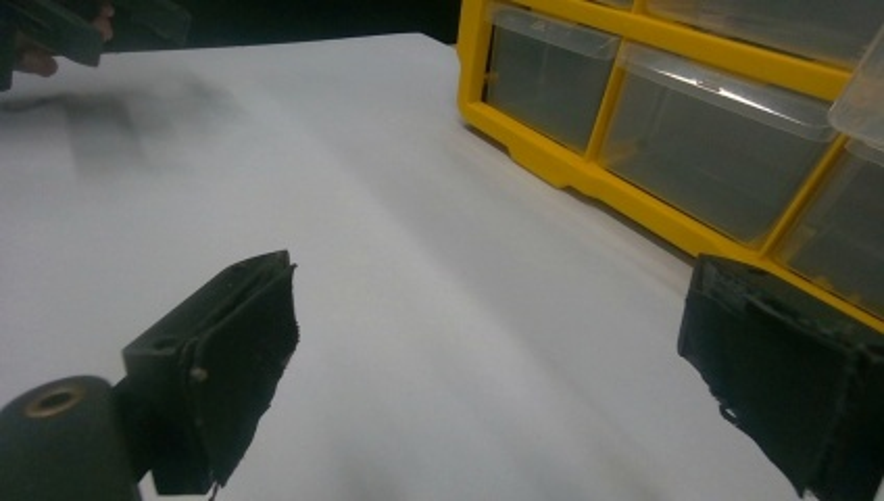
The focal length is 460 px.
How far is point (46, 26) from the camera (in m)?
0.25
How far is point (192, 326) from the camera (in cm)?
6.4
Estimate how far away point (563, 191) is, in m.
0.33
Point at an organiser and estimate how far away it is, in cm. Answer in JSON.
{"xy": [824, 30], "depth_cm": 19.7}
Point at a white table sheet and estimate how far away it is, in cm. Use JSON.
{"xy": [488, 380], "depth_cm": 19.7}
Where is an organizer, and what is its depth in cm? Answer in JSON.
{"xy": [714, 157], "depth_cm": 25.0}
